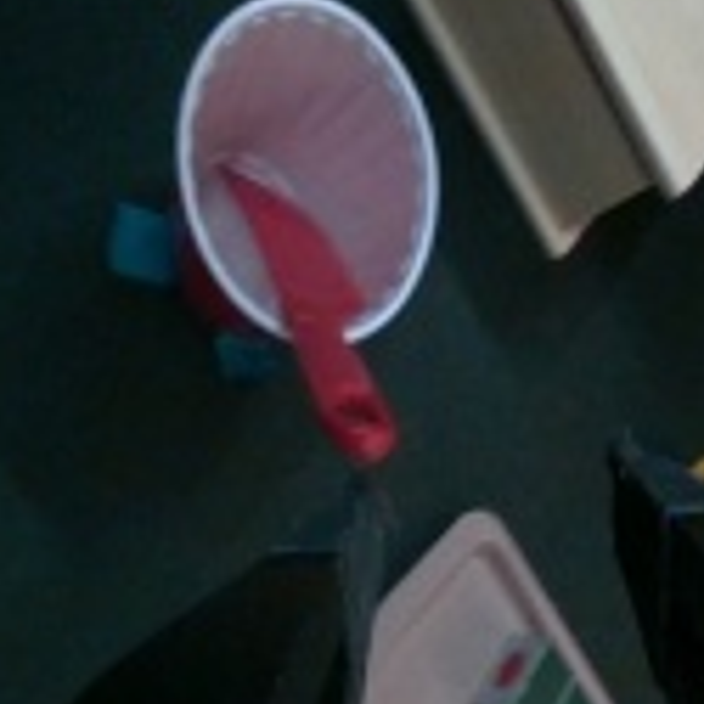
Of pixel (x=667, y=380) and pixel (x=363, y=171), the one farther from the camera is pixel (x=667, y=380).
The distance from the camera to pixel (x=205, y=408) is 16.0 inches.
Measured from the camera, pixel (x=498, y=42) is 17.1 inches away.
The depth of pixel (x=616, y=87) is 15.2 inches.
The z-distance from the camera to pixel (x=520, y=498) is 18.1 inches.
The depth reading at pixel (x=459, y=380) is 17.8 inches.
